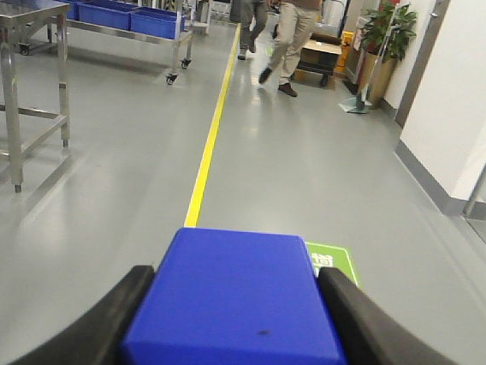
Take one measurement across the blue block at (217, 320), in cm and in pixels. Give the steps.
True size ≈ 4.3 cm
Edges: (133, 320), (328, 320)
Apparent size = 328 - 133 = 195 px
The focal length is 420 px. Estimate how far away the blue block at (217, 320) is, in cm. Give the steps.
Distance = focal length · true size / apparent size = 420 · 4.3 / 195 = 9.3 cm
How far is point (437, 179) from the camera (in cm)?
270.2
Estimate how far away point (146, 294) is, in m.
0.10
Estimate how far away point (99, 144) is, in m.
2.57
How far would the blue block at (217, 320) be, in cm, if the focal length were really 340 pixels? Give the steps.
Distance = focal length · true size / apparent size = 340 · 4.3 / 195 = 7.5 cm
